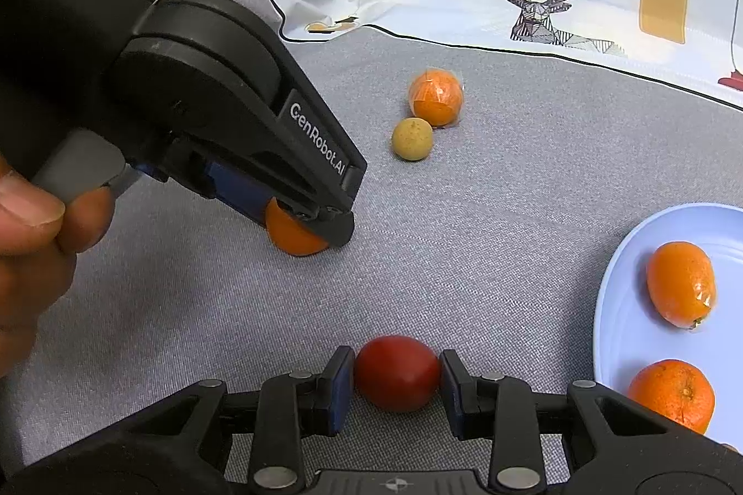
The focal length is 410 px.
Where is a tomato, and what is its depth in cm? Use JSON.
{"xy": [397, 373], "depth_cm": 13.0}
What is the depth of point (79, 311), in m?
0.203
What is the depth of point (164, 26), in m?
0.073
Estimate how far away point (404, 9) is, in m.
0.405
